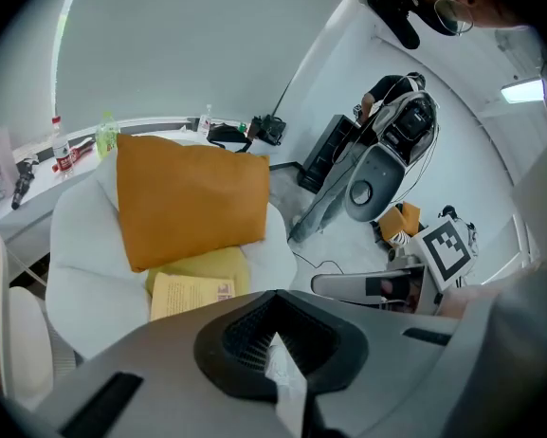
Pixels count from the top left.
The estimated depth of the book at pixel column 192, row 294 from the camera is three hundred forty millimetres.
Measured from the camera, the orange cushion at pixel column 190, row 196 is three hundred fifty-one millimetres away.
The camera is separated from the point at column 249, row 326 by seventy-one millimetres.
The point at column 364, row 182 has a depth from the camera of eight hundred thirty-six millimetres.
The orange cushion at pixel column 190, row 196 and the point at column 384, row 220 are two thousand seven hundred forty-nine millimetres apart.
